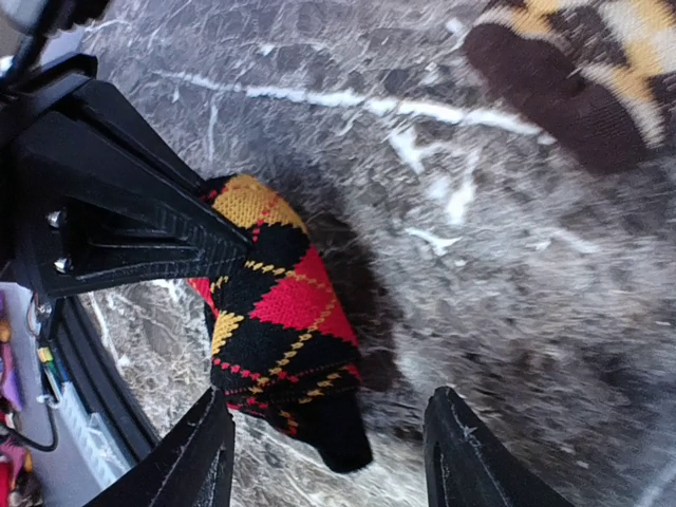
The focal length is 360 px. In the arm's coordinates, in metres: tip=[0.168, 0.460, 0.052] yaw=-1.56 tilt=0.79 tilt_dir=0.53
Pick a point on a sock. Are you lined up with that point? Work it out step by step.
Sock: pixel (285, 353)
Going straight down, the gripper lands at: (335, 431)
Offset right in the image ≈ -0.012 m
Offset up in the image ≈ 0.024 m
Image right, in the arm's axes = (cos(yaw), sin(yaw)) = (cos(-1.56), sin(-1.56)) = (0.011, -1.000)
Image up, in the arm's axes = (-sin(yaw), cos(yaw)) = (1.000, 0.011)
Move = offset right × image right + offset up × image up = -0.012 × (0.011, -1.000) + 0.024 × (1.000, 0.011) = (0.024, 0.012) m
New position = tip + move = (0.168, 0.460) + (0.024, 0.012) = (0.192, 0.472) m
Distance to move = √(0.024² + 0.012²) = 0.027 m
Lined up (within 0.02 m)? 0.027 ≥ 0.02, so no
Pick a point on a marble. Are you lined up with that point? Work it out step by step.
Marble: pixel (501, 274)
Going straight down, the gripper lands at: (335, 431)
Offset right in the image ≈ 0.049 m
Offset up in the image ≈ 0.046 m
Image right, in the arm's axes = (cos(yaw), sin(yaw)) = (cos(-1.56), sin(-1.56)) = (0.011, -1.000)
Image up, in the arm's axes = (-sin(yaw), cos(yaw)) = (1.000, 0.011)
Move = offset right × image right + offset up × image up = 0.049 × (0.011, -1.000) + 0.046 × (1.000, 0.011) = (0.047, -0.048) m
New position = tip + move = (0.168, 0.460) + (0.047, -0.048) = (0.215, 0.412) m
Distance to move = √(0.047² + (-0.048)²) = 0.067 m
Lined up (within 0.02 m)? 0.067 ≥ 0.02, so no
